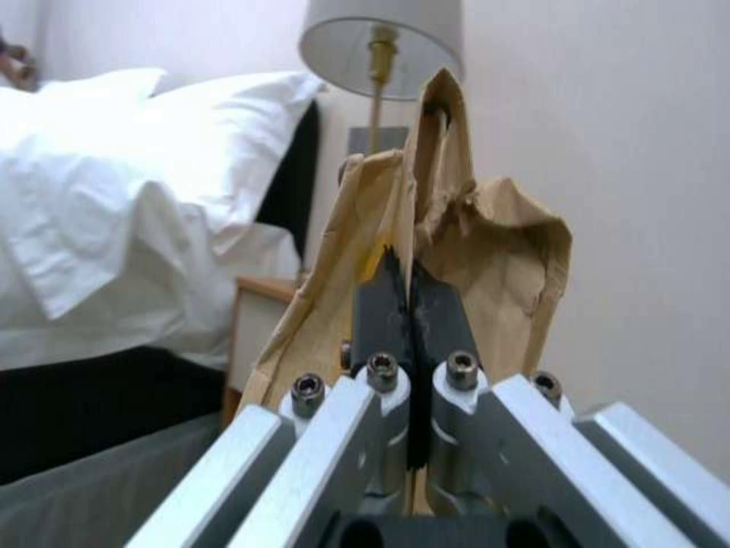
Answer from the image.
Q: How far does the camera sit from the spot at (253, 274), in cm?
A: Approximately 87 centimeters.
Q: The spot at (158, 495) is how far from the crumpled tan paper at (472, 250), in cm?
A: Close to 74 centimeters.
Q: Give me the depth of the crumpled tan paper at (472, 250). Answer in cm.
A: 16 centimeters.
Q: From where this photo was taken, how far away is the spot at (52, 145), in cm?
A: 47 centimeters, roughly.
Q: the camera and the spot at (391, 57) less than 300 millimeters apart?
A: No.
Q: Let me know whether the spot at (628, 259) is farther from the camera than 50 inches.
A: No.
